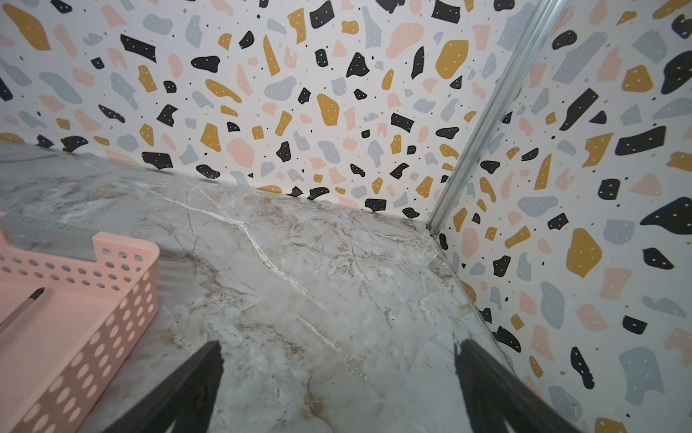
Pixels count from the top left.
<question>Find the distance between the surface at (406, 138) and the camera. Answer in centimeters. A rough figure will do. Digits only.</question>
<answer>54</answer>
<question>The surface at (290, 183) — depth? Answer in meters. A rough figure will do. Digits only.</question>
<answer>0.57</answer>
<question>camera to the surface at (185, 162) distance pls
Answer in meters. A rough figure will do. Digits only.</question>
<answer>0.52</answer>
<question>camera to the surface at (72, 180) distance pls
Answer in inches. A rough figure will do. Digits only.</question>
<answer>16</answer>
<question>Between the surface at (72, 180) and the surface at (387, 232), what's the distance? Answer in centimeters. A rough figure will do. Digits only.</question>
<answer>57</answer>
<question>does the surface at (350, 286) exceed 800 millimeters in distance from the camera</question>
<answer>No</answer>
